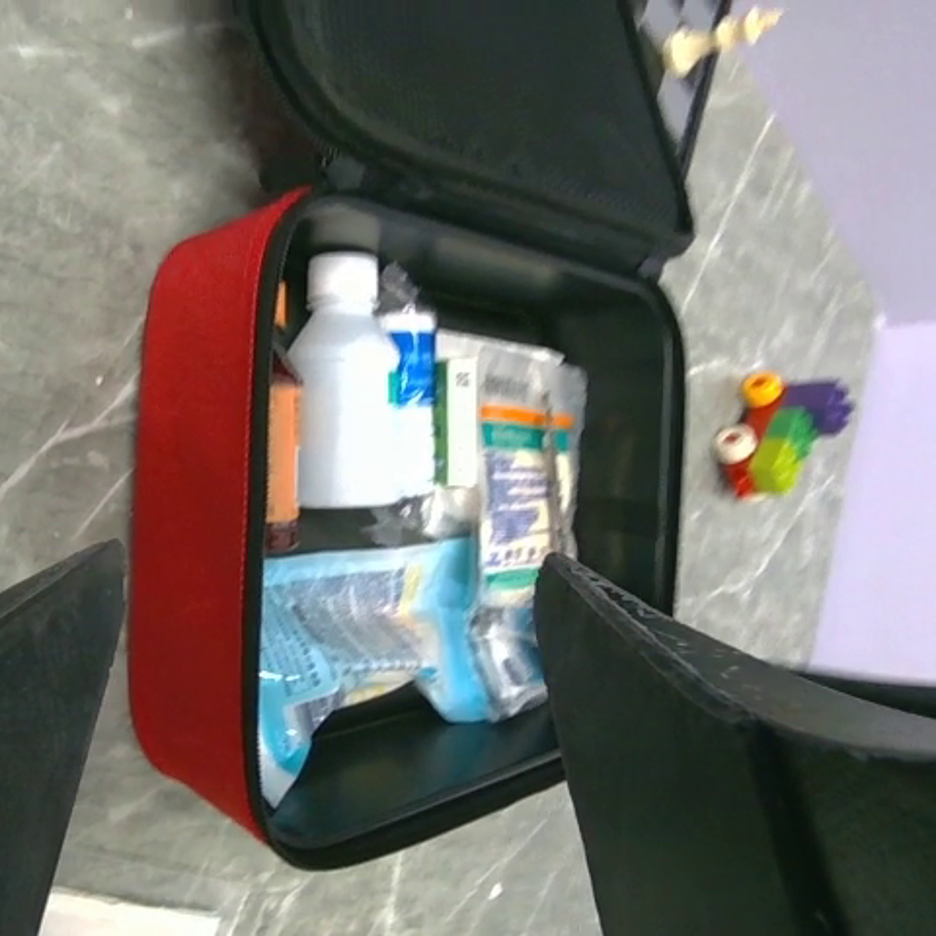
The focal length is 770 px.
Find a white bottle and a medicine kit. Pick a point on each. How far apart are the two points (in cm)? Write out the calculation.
White bottle: pixel (346, 359), depth ≈ 29.3 cm
Medicine kit: pixel (502, 164), depth ≈ 28.0 cm
Offset across the image ≈ 9.1 cm
Depth offset = 29.3 - 28.0 = 1.3 cm
Straight-line distance = sqrt(offset across the image^2 + depth offset^2) = sqrt(9.1^2 + 1.3^2) = 9.2 cm
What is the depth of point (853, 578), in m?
0.78
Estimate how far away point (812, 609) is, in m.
0.75
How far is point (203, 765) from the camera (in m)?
0.25
